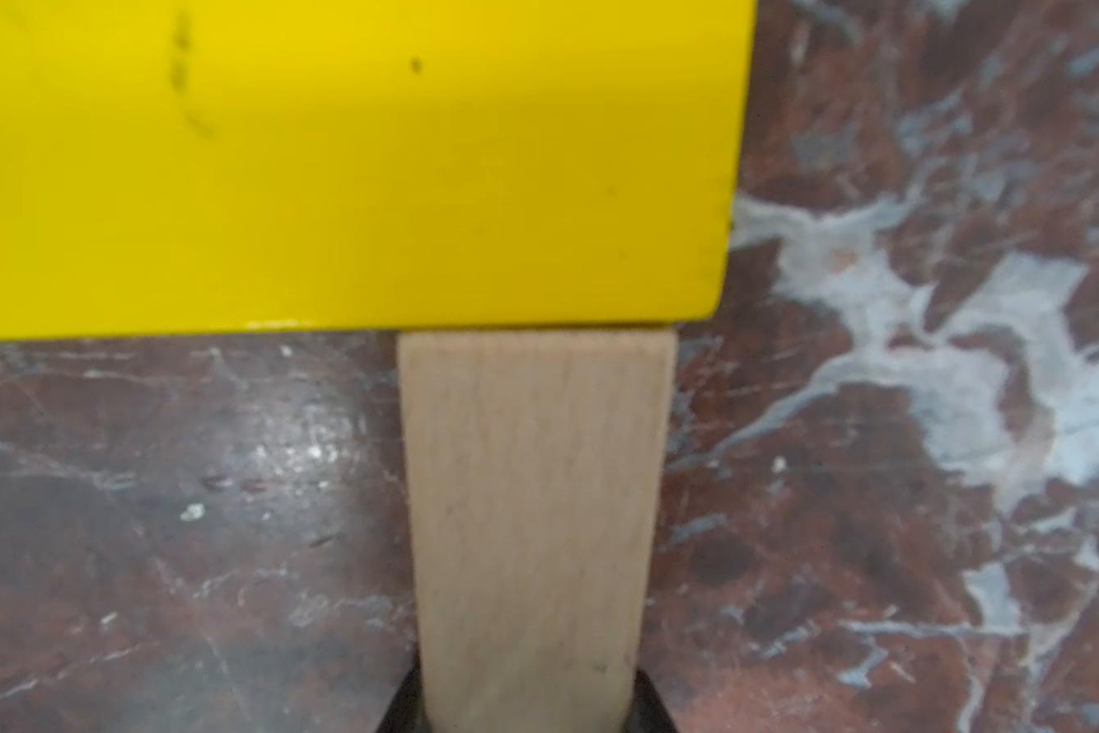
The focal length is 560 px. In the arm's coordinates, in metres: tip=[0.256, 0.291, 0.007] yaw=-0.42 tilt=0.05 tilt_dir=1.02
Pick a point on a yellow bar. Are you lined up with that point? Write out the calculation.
Yellow bar: at (349, 138)
Spot straight below the gripper: (524, 689)
Error right in the picture: about -0.016 m
Error up in the picture: about 0.083 m
Picture right, in the arm's axes = (cos(yaw), sin(yaw)) = (cos(-0.42), sin(-0.42)) = (0.913, -0.408)
Picture up, in the arm's axes = (-sin(yaw), cos(yaw)) = (0.408, 0.913)
Move = error right * picture right + error up * picture up = -0.016 * (0.913, -0.408) + 0.083 * (0.408, 0.913) = (0.019, 0.082) m
New position = tip + move = (0.256, 0.291) + (0.019, 0.082) = (0.275, 0.373) m
Length of the move = sqrt(0.019^2 + 0.082^2) = 0.084 m
Lined up (within 0.02 m)? 0.084 >= 0.02, so no
